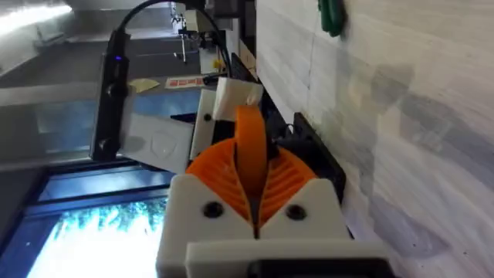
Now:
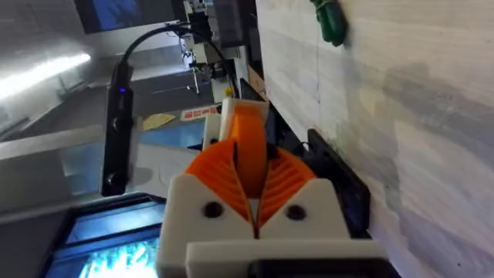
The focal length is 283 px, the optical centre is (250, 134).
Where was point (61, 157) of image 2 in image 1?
[36, 112]
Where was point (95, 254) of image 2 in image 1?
[67, 213]
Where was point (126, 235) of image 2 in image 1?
[101, 197]
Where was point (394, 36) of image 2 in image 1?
[389, 36]
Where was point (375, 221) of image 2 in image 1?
[347, 202]
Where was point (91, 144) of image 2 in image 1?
[69, 102]
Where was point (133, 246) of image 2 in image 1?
[106, 209]
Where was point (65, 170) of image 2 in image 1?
[39, 126]
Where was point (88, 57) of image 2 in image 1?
[69, 8]
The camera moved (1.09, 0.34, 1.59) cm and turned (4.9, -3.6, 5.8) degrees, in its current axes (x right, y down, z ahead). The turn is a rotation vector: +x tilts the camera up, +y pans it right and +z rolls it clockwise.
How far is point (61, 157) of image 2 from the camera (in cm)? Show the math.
Match in image 1: (36, 112)
Lens distortion: small
Corrected for the turn = (36, 112) rotated by (-4.9, 3.6, -5.8) degrees = (63, 157)
Parallax in x = 63 - 61 = 2 px, too small to triangulate
Depth ≈ 318.9 cm
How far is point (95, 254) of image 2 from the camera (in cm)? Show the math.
Match in image 1: (67, 213)
Lens distortion: small
Corrected for the turn = (67, 213) rotated by (-4.9, 3.6, -5.8) degrees = (96, 254)
Parallax in x = 96 - 95 = 1 px, too small to triangulate
Depth ≈ 305.1 cm
